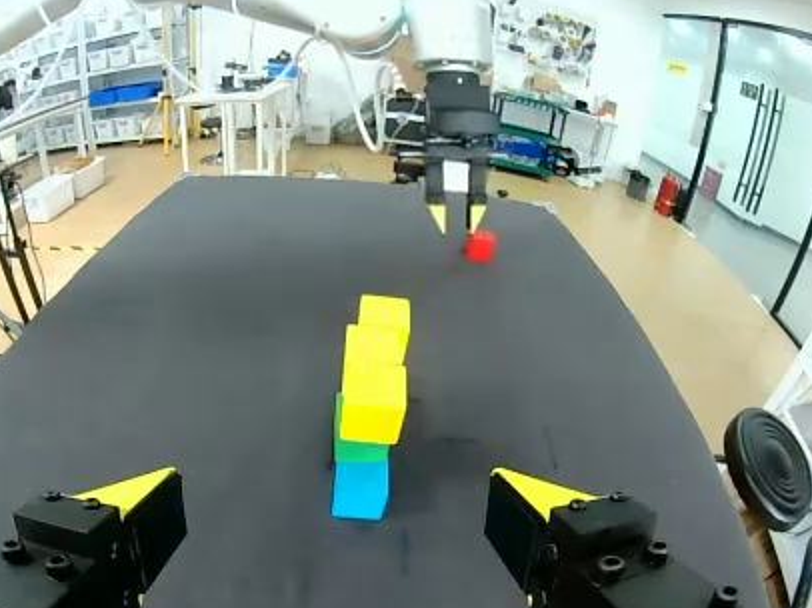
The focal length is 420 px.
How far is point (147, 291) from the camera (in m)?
0.413
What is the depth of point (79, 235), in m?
2.181
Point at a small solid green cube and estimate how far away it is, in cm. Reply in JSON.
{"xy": [345, 451], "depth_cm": 23.3}
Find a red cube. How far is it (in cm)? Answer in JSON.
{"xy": [483, 243], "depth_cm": 49.3}
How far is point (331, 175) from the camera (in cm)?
311.8
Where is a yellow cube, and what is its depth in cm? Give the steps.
Pixel: (375, 391)
Endpoints: (369, 443), (377, 363)
Size in pixels = √((377 − 369)² + (443 − 363)²) = 80 px
Physical size ≈ 4.1 cm
Distance from the camera = focal length × physical size ÷ size in pixels = 420 × 4.1 ÷ 80 = 21.5 cm
